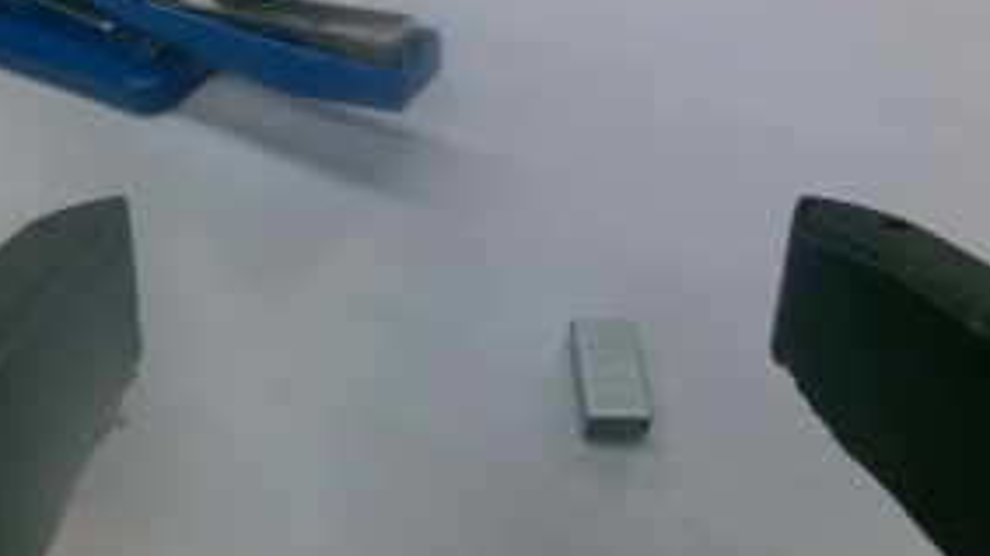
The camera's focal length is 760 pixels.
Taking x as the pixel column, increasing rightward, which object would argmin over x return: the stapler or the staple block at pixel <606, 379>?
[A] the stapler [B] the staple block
A
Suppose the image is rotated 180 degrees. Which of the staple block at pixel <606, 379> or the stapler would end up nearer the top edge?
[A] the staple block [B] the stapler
A
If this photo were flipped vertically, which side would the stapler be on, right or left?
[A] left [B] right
A
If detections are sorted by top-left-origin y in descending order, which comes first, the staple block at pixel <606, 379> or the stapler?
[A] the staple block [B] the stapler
A
